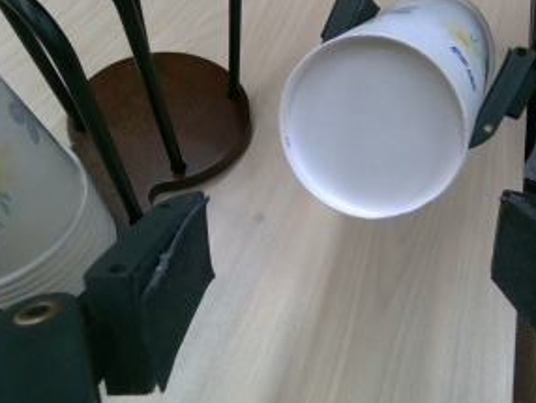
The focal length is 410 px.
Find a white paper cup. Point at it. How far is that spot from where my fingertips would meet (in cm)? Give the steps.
Where the fingertips would meet: at (348, 216), depth ≈ 11.4 cm
White paper cup: at (383, 94), depth ≈ 10.8 cm
Ahead = object depth - fingertip depth = 10.8 - 11.4 = -0.6 cm
Right of the fingertips ≈ 0.9 cm
Down from the fingertips ≈ -3.3 cm
Straight-line distance = √(ahead² + right² + down²) = √((-0.6)² + 0.9² + (-3.3)²) = 3.5 cm
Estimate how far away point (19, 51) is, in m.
0.276
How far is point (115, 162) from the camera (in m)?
0.164
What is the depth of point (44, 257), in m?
0.147
